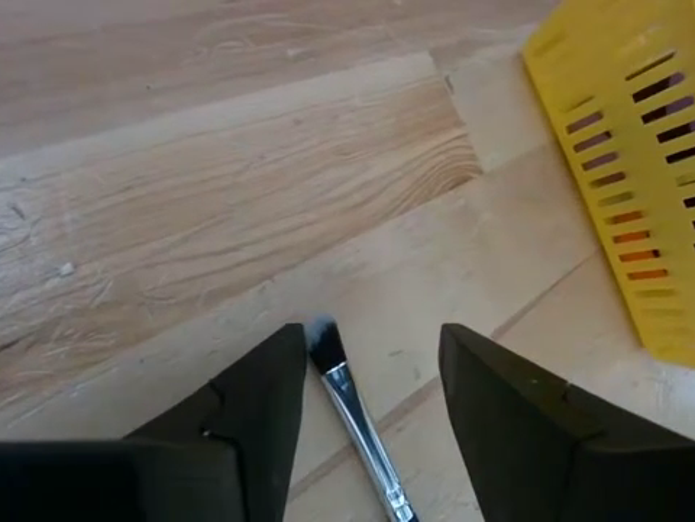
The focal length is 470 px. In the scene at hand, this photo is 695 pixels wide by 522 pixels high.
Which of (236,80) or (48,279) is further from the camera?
(236,80)

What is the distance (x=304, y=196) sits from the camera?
0.117 meters

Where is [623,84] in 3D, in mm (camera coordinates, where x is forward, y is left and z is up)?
(144, -84, 53)

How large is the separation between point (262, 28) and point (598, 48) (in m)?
0.103

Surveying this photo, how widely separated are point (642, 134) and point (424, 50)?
0.071m

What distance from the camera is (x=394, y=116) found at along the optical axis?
13.4 cm

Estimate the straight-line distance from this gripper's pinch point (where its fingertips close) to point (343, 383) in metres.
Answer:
0.013

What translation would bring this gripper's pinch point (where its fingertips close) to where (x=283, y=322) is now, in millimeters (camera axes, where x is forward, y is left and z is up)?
(0, 22, 6)

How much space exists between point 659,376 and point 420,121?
134 millimetres

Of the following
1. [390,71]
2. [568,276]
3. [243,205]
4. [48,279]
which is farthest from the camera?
[568,276]

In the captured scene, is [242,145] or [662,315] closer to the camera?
[242,145]

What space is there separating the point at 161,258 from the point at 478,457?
0.243ft

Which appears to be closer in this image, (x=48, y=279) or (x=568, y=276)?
(x=48, y=279)

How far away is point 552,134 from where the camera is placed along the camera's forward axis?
0.168 m

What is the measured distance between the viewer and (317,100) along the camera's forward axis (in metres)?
0.123

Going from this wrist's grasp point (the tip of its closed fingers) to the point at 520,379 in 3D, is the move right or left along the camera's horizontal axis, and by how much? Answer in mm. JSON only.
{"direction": "right", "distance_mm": 21}

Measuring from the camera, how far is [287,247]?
0.113m

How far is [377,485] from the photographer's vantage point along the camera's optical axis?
11.5cm

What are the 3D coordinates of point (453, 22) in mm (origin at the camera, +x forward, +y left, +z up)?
(152, -34, 77)

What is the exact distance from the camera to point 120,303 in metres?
0.094

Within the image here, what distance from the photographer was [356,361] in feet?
0.386

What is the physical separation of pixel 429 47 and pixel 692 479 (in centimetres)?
13.4

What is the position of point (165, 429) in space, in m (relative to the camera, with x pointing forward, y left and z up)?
(0.059, 0.023, -0.022)

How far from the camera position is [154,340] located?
3.76 inches

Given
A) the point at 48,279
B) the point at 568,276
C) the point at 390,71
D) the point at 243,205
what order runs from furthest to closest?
the point at 568,276
the point at 390,71
the point at 243,205
the point at 48,279

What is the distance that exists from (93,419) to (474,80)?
0.465ft

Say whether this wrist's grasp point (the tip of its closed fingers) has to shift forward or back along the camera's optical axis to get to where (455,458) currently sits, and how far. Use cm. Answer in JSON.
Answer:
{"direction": "forward", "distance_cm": 1.8}
